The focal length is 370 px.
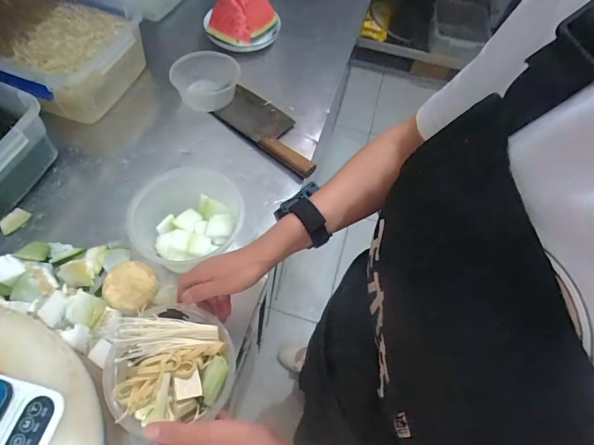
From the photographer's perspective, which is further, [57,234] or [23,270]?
[57,234]

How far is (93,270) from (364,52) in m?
1.963

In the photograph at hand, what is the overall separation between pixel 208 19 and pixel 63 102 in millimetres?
383

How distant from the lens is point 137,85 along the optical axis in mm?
832

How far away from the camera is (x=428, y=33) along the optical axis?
86.24 inches

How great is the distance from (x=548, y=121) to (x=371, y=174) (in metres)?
0.210

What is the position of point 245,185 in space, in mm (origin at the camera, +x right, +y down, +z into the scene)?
(-100, -70, 701)

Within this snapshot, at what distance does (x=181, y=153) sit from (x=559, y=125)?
2.151 ft

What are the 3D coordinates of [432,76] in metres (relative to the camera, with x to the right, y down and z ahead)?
(0.767, -0.845, 2.231)

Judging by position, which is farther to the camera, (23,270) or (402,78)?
(402,78)

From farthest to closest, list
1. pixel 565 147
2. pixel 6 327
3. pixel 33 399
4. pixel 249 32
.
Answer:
pixel 249 32 → pixel 6 327 → pixel 33 399 → pixel 565 147

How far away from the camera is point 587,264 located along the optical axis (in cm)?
19.2

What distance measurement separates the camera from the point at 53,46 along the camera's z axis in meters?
0.737

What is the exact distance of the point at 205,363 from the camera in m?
0.426

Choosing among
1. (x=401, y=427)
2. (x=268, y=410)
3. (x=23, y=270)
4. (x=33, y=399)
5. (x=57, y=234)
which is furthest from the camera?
(x=268, y=410)

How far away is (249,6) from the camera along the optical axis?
871 mm

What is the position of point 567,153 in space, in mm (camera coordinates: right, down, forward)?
(139, -36, 208)

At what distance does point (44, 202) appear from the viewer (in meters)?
0.647

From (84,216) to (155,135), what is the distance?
22.5 cm

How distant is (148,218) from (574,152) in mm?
563

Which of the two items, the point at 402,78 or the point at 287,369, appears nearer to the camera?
the point at 287,369

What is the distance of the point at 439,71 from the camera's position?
224.6 centimetres

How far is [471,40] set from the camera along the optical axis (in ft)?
7.557
